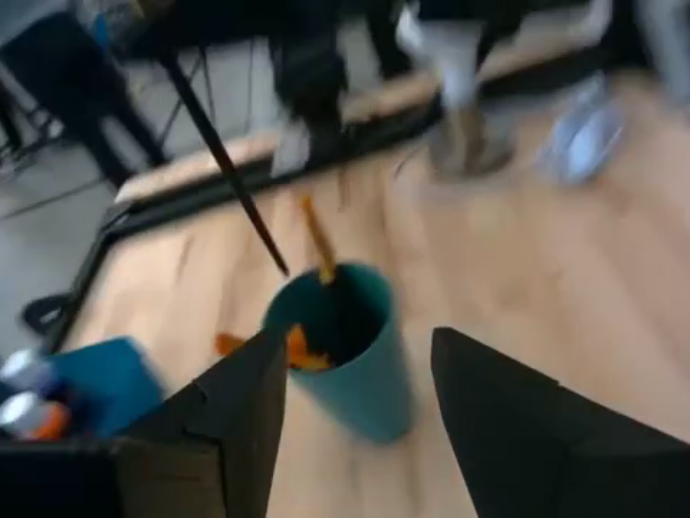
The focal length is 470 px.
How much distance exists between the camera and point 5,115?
3.58 m

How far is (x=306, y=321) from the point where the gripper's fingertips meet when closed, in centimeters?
21.5

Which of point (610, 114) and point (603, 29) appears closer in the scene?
point (610, 114)

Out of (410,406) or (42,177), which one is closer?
(410,406)

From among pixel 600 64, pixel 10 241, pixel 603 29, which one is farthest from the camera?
pixel 10 241

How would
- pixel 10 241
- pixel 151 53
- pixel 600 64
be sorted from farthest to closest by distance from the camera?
pixel 10 241, pixel 600 64, pixel 151 53

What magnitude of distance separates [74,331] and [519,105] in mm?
614

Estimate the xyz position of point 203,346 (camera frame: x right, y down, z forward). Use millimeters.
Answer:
(-146, 89, 469)

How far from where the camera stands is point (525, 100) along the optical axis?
57.5 cm

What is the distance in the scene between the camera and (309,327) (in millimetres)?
323

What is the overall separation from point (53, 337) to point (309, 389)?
42.5cm

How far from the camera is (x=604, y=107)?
48.2cm

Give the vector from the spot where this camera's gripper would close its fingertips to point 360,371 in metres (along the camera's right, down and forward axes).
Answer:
(0.005, 0.045, 0.158)

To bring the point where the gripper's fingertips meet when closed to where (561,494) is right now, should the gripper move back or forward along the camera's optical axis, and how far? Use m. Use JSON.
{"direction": "back", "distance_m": 0.049}

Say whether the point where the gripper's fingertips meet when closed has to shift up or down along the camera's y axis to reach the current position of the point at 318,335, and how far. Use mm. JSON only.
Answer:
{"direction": "down", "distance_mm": 34}

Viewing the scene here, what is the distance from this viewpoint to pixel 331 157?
61.8 centimetres

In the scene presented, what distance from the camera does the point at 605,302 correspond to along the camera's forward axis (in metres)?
0.36

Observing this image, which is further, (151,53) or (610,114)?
(610,114)

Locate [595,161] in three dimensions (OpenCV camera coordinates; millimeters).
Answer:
(232, -90, 444)

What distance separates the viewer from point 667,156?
17.47 inches

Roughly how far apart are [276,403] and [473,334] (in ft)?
1.03

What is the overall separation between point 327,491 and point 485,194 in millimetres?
322

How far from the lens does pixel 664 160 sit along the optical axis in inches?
17.35

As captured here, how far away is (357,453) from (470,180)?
0.31 m

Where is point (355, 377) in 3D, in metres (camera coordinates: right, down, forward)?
(0.006, 0.069, 0.271)

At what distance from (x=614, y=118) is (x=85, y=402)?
1.929 feet

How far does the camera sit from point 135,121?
2073 millimetres
